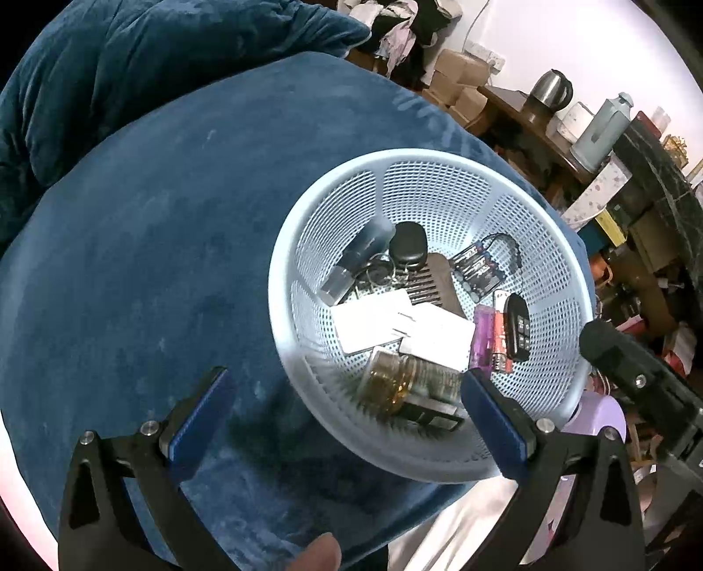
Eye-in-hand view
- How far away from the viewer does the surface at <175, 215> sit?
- about 26cm
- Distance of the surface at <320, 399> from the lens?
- about 13cm
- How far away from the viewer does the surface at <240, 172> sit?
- about 29cm
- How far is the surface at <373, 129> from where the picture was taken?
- about 34cm
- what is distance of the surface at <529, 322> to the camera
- about 22cm
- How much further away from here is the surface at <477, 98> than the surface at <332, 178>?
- about 76cm
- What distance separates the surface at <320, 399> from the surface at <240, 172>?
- about 29cm
